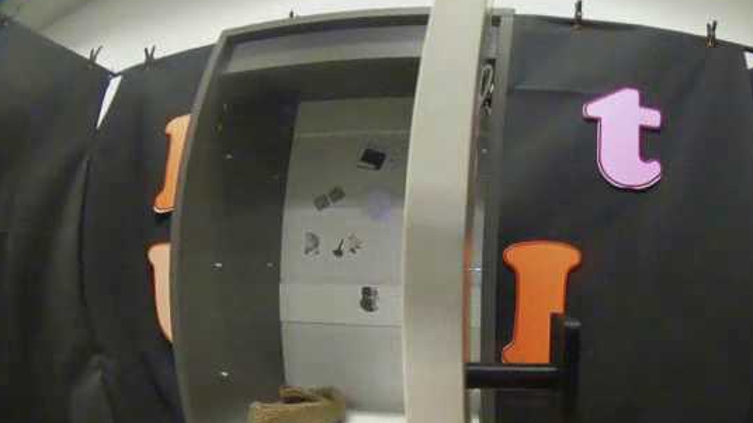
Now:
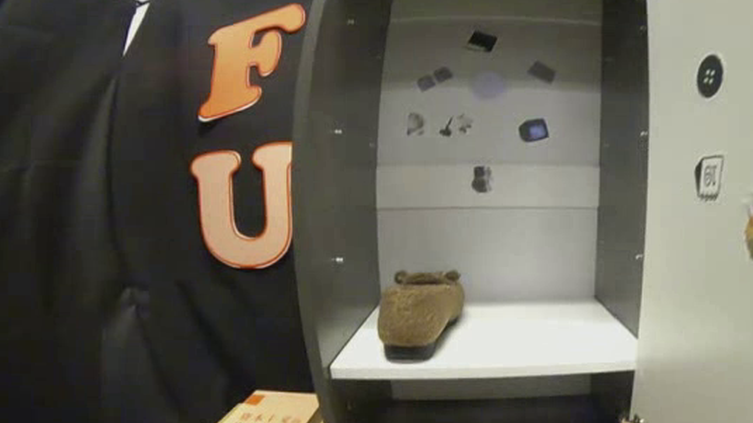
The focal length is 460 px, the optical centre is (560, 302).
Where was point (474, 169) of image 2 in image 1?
[362, 289]
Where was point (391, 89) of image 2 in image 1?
[292, 207]
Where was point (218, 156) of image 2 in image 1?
[166, 251]
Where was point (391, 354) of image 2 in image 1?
out of view
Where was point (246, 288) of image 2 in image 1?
hidden
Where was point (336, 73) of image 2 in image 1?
[216, 203]
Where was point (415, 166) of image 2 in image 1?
[310, 284]
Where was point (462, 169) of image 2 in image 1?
[352, 288]
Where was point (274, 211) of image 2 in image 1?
hidden
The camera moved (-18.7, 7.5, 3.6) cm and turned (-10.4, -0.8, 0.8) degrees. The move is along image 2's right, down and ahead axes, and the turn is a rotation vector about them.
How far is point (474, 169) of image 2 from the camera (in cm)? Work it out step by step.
Match in image 1: (362, 289)
Lens distortion: too large to triangulate
Depth by eye: about 65.5 cm
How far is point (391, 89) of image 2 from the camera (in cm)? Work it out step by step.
Match in image 1: (292, 207)
Lens distortion: too large to triangulate
Depth by eye: about 59.6 cm
